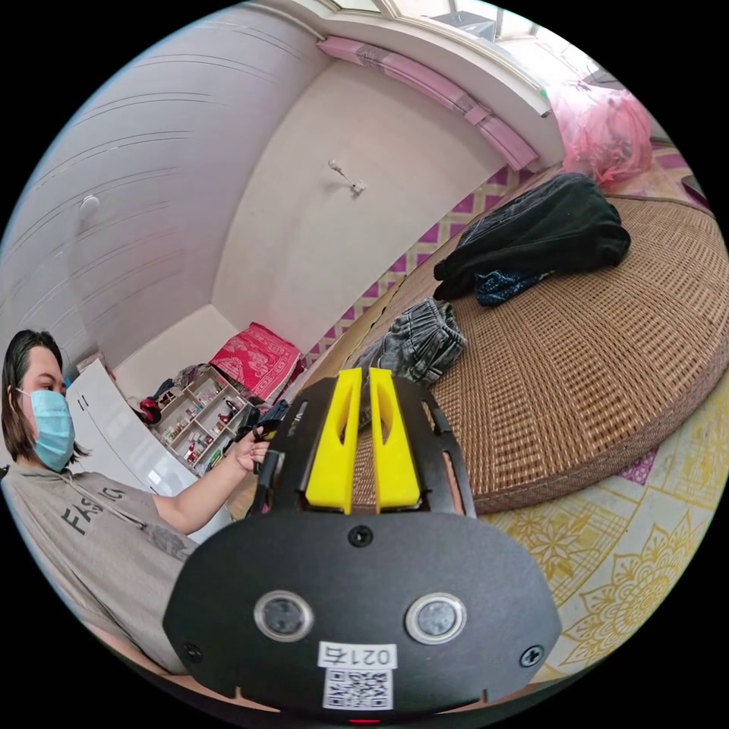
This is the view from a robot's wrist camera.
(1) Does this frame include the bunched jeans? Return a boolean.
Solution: true
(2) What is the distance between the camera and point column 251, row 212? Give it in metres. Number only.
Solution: 2.34
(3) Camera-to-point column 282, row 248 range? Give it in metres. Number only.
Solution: 2.59
